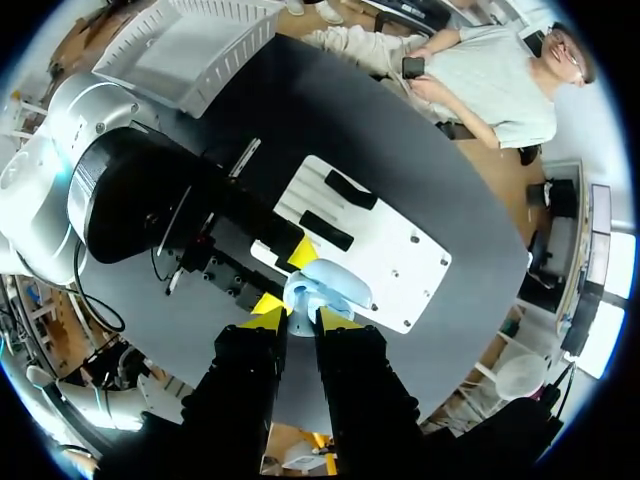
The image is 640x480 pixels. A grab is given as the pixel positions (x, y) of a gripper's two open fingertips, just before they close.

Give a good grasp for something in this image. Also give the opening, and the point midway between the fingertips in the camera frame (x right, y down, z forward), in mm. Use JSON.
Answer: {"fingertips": [[338, 205], [354, 178]], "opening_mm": 43, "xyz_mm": [50, -55, 274]}

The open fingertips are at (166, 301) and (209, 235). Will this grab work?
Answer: Yes

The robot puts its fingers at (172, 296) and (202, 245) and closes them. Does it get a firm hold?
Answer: Yes

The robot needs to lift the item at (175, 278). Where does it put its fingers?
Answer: [[173, 260], [197, 283]]

